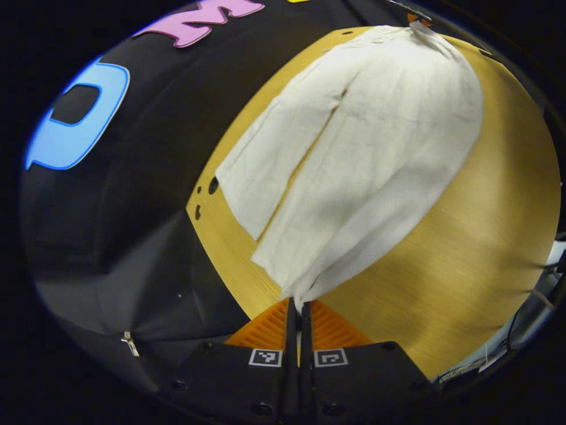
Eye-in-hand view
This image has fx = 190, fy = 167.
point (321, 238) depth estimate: 22.7 cm
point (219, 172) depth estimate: 43.3 cm
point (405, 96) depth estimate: 18.2 cm
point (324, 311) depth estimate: 11.3 cm
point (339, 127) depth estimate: 25.1 cm
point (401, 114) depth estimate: 18.5 cm
